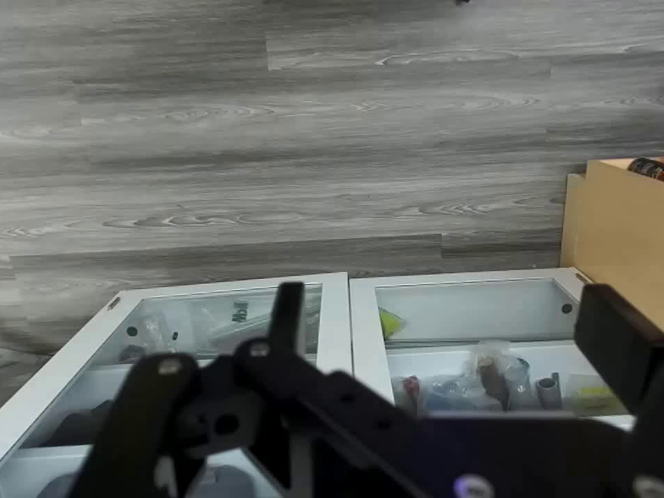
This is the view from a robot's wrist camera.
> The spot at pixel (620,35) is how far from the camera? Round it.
The camera is 51 in from the spot at pixel (620,35).
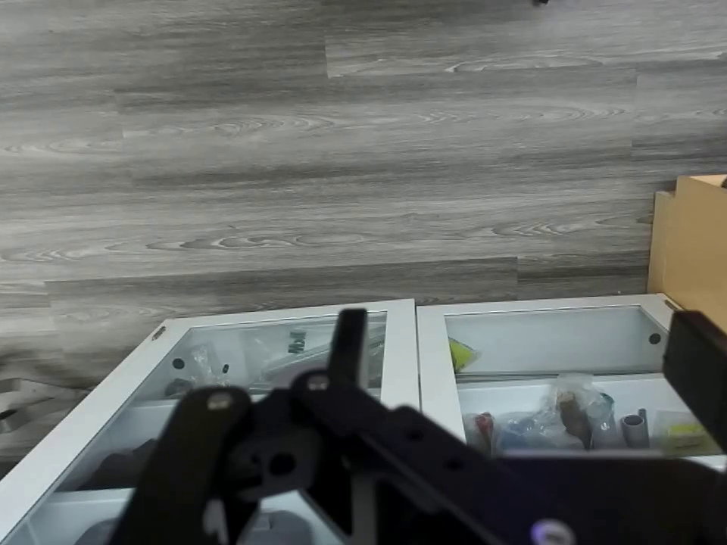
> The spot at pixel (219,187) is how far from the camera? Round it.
The camera is 56 in from the spot at pixel (219,187).
